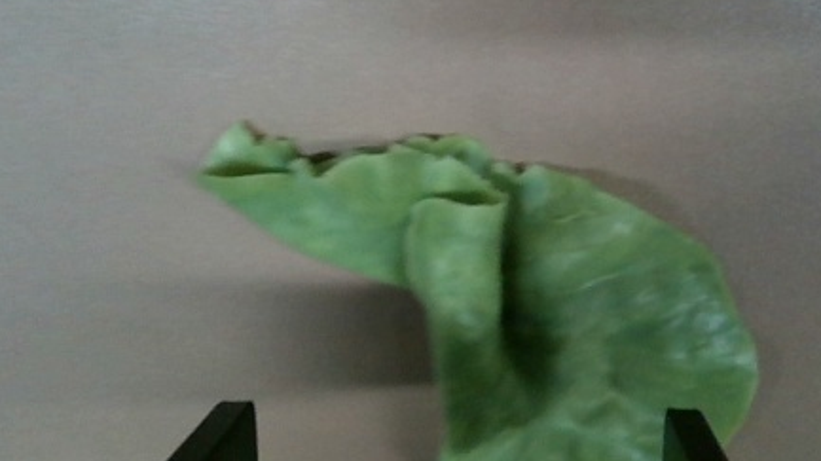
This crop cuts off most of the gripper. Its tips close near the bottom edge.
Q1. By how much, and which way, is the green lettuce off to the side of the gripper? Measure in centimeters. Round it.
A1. From here, 3 centimeters right.

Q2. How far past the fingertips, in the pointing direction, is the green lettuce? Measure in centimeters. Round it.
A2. 2 centimeters or so.

